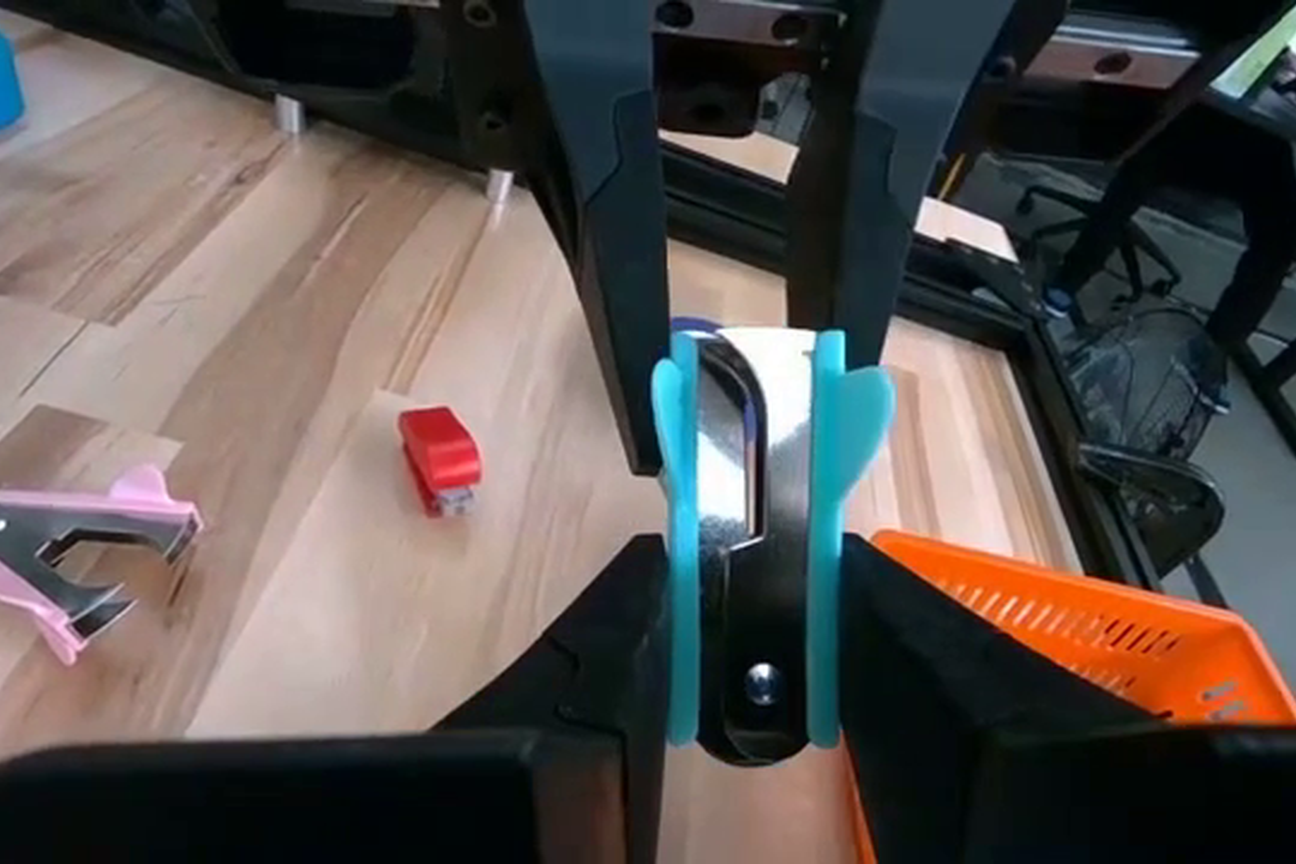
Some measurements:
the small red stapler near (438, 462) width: 0.022 m
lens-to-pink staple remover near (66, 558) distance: 0.207 m
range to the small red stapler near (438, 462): 0.253 m
